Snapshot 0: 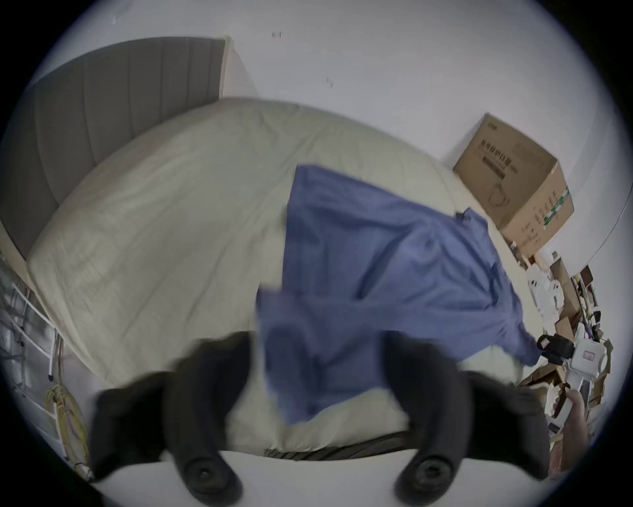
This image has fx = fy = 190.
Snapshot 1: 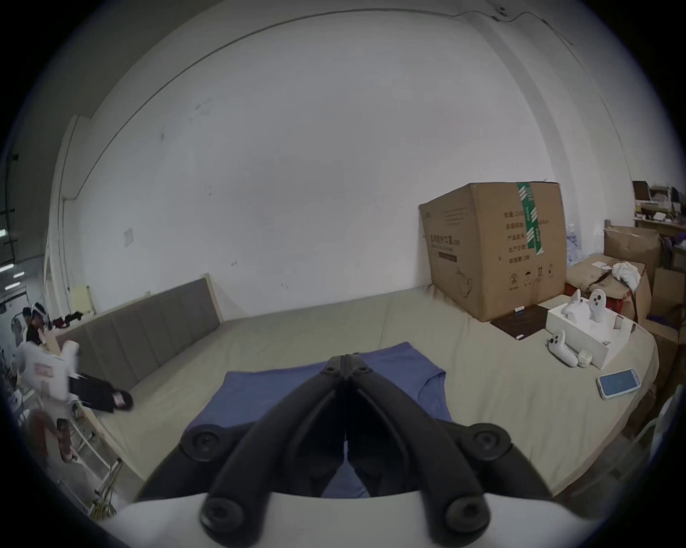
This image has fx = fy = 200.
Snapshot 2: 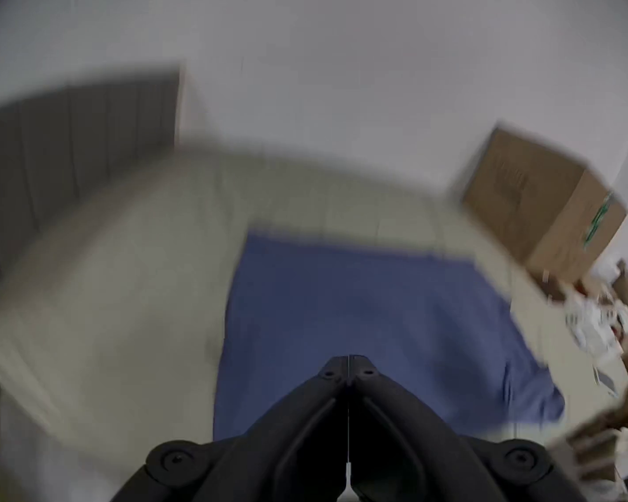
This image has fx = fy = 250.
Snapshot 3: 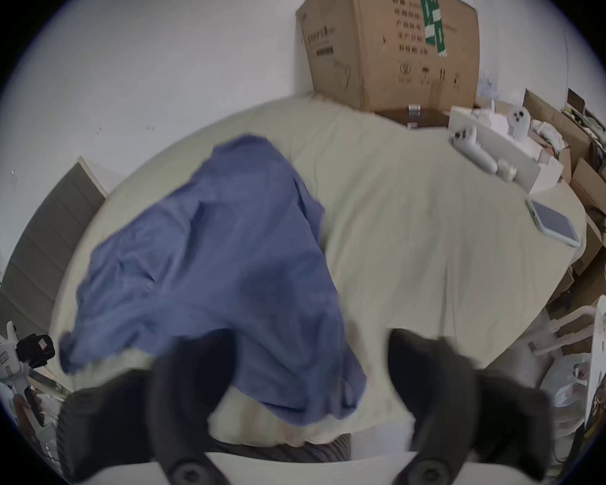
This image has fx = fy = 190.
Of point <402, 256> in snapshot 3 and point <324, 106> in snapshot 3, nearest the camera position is point <402, 256> in snapshot 3.
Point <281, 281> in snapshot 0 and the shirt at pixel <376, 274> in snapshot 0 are 0.125 meters apart.
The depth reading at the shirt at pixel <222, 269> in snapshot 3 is 0.234 meters.
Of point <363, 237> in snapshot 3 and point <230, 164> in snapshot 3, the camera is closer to point <363, 237> in snapshot 3.
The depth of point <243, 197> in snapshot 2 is 0.648 meters.
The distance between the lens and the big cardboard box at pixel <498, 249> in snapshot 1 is 0.561 meters.
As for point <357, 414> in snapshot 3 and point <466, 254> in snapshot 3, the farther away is point <466, 254> in snapshot 3.
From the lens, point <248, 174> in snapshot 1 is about 1.148 meters away.
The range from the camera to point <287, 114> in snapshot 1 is 1.056 meters.
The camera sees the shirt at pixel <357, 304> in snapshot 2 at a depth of 0.427 meters.
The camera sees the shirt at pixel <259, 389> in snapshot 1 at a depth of 0.516 meters.
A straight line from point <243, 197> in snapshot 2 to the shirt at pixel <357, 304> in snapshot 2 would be 0.418 meters long.
